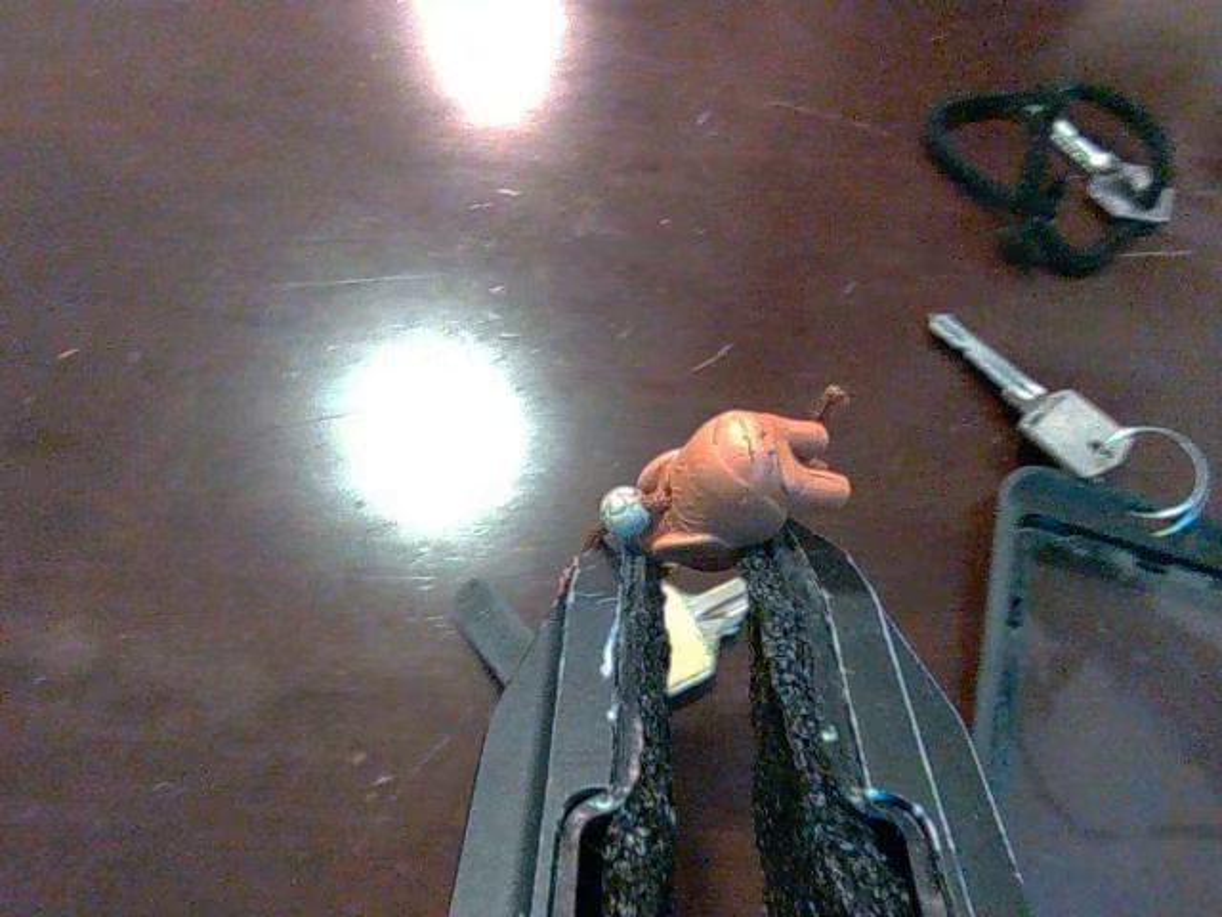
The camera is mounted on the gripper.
Prompt: Depth check: which is nearer the camera, the key @ x=1058, y=421 or the small brown hand-shaped charm?
Response: The small brown hand-shaped charm.

Prompt: What's your best estimate of how long the small brown hand-shaped charm is? Say it as you would aloud.
Response: One inch.

